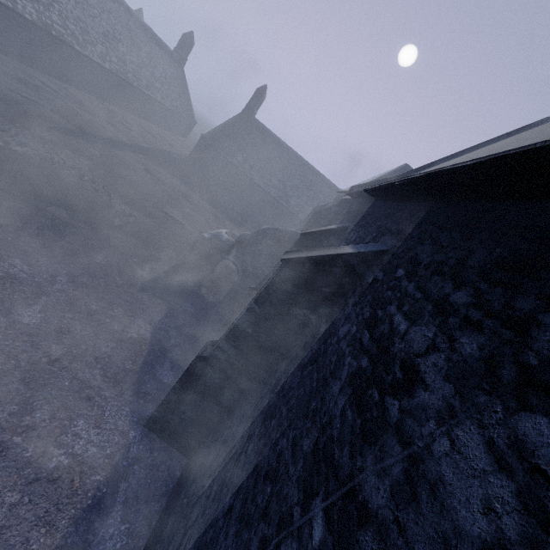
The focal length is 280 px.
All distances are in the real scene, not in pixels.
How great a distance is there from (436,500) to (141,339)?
7806mm

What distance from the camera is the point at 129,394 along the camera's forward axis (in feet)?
20.5

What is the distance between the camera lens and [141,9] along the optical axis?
58.2 meters

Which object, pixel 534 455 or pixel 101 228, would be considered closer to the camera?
pixel 534 455

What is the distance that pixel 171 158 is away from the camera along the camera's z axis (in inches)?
1096

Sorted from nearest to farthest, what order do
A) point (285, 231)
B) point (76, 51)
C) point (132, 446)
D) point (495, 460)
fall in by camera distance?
1. point (495, 460)
2. point (132, 446)
3. point (285, 231)
4. point (76, 51)

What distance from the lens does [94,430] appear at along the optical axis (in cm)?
527

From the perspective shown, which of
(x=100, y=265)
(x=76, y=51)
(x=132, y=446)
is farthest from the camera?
(x=76, y=51)

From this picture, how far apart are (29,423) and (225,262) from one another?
11.7m

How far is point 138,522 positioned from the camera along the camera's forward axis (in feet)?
15.2

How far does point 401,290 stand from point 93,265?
9142mm

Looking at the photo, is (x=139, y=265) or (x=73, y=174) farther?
(x=73, y=174)

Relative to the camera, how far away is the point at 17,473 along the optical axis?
4.19 metres

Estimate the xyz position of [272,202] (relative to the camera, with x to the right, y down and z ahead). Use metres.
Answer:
(-0.27, -9.25, 35.03)

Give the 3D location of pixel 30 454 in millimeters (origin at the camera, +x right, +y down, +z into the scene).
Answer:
(-3949, 2894, 4441)

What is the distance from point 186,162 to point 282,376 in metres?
31.8

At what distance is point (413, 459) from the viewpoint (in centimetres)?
156

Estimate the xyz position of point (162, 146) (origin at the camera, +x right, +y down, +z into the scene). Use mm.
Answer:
(-12107, -13870, 29688)

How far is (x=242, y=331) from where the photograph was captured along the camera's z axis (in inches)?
194

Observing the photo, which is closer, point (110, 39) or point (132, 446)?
point (132, 446)

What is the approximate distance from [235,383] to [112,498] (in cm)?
271

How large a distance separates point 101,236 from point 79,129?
12202 mm

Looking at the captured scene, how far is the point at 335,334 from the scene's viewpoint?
3.70 meters
